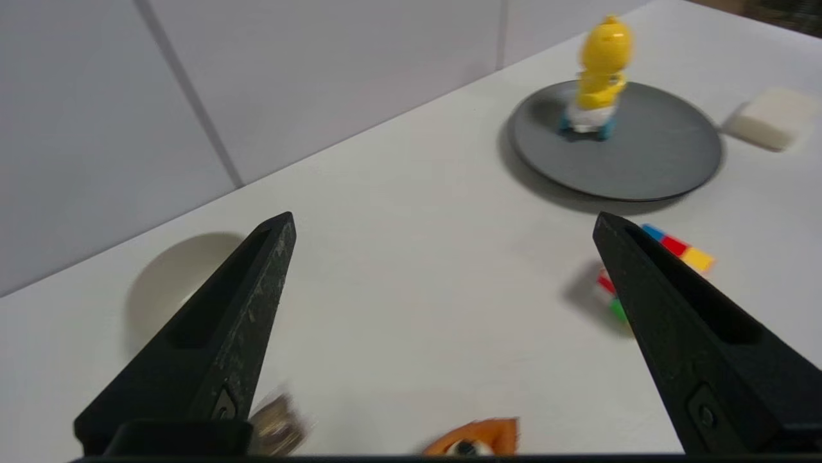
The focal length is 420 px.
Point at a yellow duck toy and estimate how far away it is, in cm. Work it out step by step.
Location: (609, 44)
Endpoints: (583, 71), (625, 83)
Apparent size = √((625 − 583)² + (83 − 71)²) = 44 px
True size ≈ 4.8 cm
Depth = focal length × true size ÷ apparent size = 420 × 4.8 ÷ 44 = 45.8 cm
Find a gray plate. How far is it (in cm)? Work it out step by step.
Location: (657, 158)
Endpoints: (509, 139), (722, 143)
Apparent size = √((722 − 509)² + (143 − 139)²) = 213 px
True size ≈ 22.6 cm
Depth = focal length × true size ÷ apparent size = 420 × 22.6 ÷ 213 = 44.6 cm
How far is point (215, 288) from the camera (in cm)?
8.8
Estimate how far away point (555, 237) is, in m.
0.406
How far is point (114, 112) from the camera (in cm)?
38.0
